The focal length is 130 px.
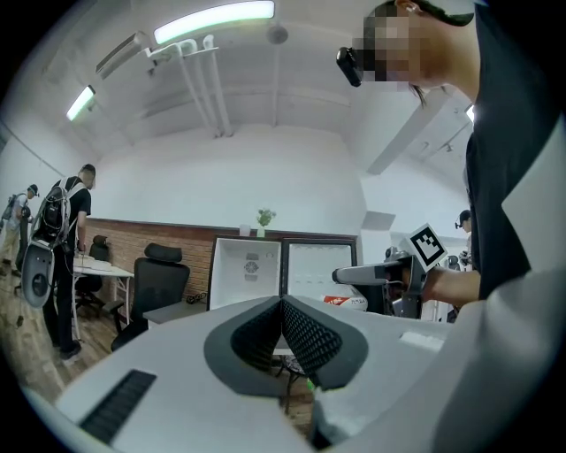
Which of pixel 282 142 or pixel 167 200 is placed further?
pixel 282 142

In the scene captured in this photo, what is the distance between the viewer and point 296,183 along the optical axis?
148.8 centimetres

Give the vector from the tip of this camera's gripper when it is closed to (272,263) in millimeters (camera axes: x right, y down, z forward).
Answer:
(-80, 205, 841)

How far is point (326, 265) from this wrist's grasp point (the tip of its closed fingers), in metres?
0.641

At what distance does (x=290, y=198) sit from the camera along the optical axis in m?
1.427

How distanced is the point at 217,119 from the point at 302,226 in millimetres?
1875

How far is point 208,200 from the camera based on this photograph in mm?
1375

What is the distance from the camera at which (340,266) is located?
0.680m

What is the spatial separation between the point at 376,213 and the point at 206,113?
2.418 meters

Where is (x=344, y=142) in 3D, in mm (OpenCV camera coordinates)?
(962, -1326, 1775)

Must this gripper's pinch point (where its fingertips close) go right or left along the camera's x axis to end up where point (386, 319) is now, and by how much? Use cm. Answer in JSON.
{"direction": "right", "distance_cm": 4.8}

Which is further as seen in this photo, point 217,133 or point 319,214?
point 217,133

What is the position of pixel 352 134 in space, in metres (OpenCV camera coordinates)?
(0.985, -1.315, 1.544)

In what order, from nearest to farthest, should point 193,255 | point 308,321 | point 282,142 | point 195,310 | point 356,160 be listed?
1. point 308,321
2. point 195,310
3. point 193,255
4. point 356,160
5. point 282,142

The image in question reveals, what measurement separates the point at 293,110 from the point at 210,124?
119.4cm

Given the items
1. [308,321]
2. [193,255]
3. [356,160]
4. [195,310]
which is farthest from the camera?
[356,160]

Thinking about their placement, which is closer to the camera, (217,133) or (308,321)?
(308,321)

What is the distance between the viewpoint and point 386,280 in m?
0.171

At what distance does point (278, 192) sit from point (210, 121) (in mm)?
1439

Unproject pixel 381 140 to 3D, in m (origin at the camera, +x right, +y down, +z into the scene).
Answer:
(1.021, -0.906, 1.050)

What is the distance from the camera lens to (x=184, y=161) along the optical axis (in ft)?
5.021

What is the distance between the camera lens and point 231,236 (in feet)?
2.532

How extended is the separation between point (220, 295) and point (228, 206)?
90.7 centimetres

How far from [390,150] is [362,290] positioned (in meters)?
1.540

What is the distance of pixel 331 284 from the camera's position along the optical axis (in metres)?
0.659

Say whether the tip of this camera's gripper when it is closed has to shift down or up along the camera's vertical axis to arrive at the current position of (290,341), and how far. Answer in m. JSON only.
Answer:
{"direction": "down", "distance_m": 0.034}

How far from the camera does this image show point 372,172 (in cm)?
136.7
